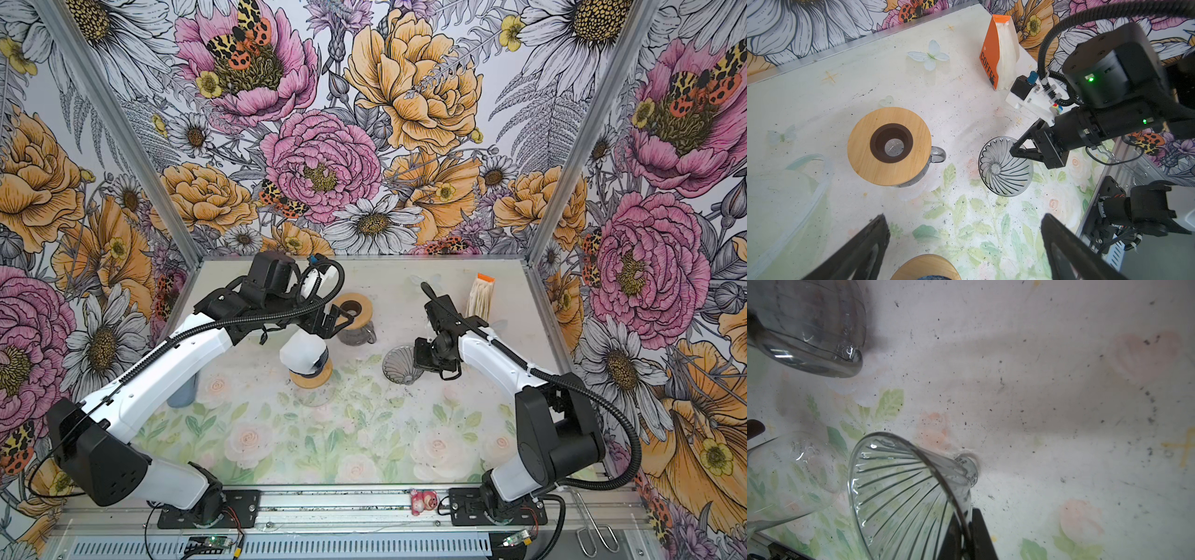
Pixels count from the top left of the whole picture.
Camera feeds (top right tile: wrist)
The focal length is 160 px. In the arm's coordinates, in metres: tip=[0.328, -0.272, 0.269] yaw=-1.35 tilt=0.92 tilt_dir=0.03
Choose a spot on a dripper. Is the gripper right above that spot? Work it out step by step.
Dripper: pixel (1005, 167)
Going straight down, the gripper lands at: (933, 216)
Error right in the picture ≈ 0.145 m
Error up in the picture ≈ 0.089 m
Picture right, in the arm's axes = (cos(yaw), sin(yaw)) = (cos(-1.35), sin(-1.35)) = (0.219, -0.976)
Picture up, in the arm's axes = (-sin(yaw), cos(yaw)) = (0.976, 0.219)
Move = error right · picture right + error up · picture up = 0.145 · (0.219, -0.976) + 0.089 · (0.976, 0.219) = (0.119, -0.122) m
Target = tip + move = (0.328, -0.272) + (0.119, -0.122) = (0.447, -0.394) m
Length of the move = √(0.119² + (-0.122)²) = 0.170 m
Lined up (within 0.02 m)? 0.170 ≥ 0.02, so no
